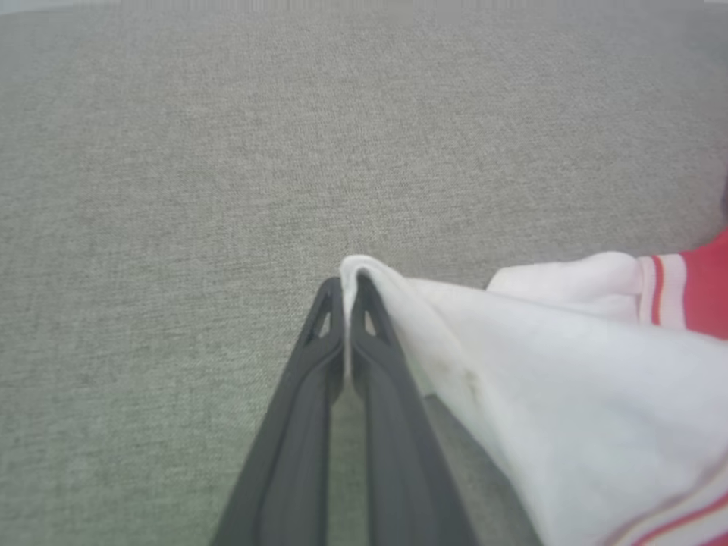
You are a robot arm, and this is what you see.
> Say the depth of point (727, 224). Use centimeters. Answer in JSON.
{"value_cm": 16.6}
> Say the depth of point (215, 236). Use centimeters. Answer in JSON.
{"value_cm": 14.9}
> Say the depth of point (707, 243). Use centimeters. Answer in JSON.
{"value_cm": 16.0}
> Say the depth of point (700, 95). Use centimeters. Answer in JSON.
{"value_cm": 22.1}
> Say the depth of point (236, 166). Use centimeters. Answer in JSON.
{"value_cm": 17.0}
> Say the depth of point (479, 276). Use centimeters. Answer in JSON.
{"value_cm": 14.6}
